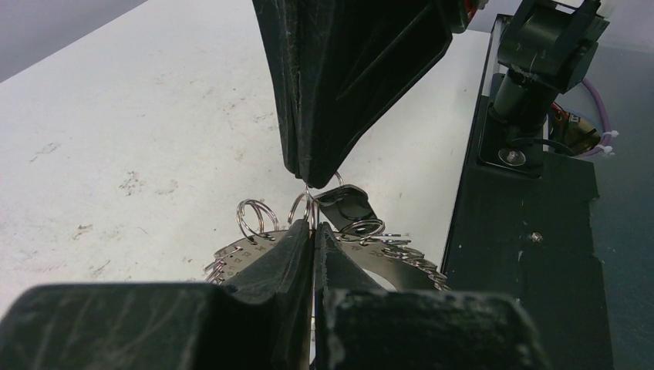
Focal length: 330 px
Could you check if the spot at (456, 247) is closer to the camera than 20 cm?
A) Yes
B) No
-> B) No
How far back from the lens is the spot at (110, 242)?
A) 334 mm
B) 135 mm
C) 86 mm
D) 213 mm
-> A) 334 mm
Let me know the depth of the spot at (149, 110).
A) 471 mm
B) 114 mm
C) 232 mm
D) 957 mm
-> A) 471 mm
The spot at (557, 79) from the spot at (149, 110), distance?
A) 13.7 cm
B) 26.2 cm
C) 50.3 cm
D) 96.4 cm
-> C) 50.3 cm
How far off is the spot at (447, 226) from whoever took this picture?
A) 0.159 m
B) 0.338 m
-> B) 0.338 m
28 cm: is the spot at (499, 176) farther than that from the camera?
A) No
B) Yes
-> B) Yes
